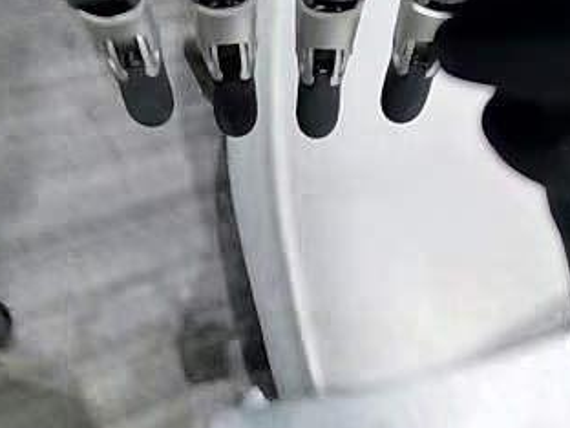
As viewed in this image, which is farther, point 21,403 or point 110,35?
point 21,403

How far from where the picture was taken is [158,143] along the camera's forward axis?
0.664m

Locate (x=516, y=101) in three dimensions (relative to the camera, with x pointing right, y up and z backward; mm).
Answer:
(27, 13, -66)

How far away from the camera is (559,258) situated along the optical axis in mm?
322

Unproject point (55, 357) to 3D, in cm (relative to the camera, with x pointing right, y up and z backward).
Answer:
(-24.3, -15.3, -61.1)

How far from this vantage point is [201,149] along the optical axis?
0.678 metres

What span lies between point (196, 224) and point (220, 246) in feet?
0.124

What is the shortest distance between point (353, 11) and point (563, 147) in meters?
0.099

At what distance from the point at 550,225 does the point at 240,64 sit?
0.758 feet

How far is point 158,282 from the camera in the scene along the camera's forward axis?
0.652m

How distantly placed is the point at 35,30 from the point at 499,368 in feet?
1.872

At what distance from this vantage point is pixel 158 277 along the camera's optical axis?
652 mm

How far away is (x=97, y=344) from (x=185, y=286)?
11.3 cm

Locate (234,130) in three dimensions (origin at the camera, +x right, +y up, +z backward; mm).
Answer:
(-17, 28, -197)

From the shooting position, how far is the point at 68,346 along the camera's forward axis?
615 mm

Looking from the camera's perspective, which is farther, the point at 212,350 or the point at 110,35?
the point at 212,350

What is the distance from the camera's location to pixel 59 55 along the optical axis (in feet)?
2.095

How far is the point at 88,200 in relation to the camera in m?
0.636

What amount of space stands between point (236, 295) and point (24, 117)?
0.296 meters

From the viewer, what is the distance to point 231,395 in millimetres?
670
